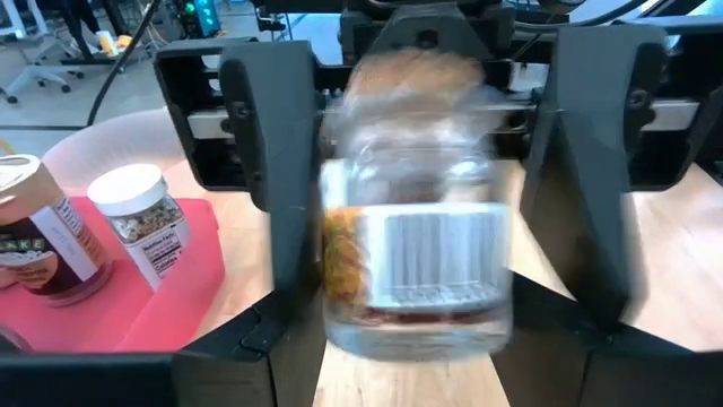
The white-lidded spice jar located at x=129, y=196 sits 0.204 m from the gripper's fingertips.
